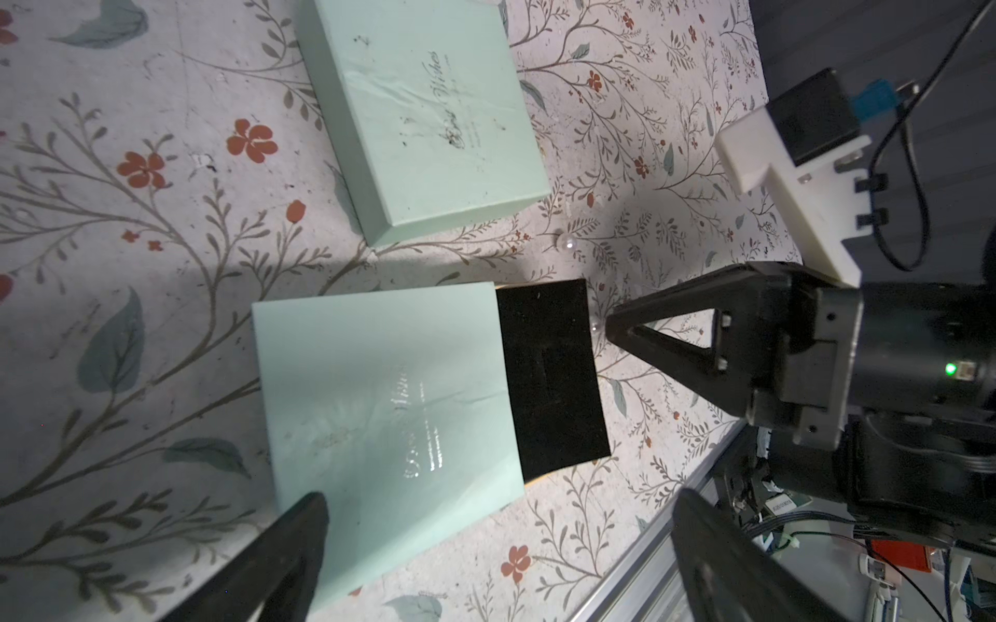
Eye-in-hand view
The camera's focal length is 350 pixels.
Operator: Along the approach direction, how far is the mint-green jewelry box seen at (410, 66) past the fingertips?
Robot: 0.110 m
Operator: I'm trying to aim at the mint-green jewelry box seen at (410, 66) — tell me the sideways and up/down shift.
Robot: 0.036 m left, then 0.108 m up
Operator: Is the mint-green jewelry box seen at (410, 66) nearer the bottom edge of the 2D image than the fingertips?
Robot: no
